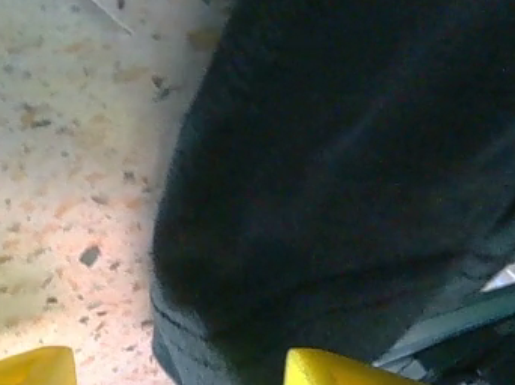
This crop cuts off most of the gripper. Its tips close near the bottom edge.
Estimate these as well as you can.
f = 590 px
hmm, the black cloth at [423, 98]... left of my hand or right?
right
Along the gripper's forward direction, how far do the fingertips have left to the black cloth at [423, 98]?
0.020 metres
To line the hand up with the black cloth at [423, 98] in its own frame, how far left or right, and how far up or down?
0.038 metres right and 0.040 metres up
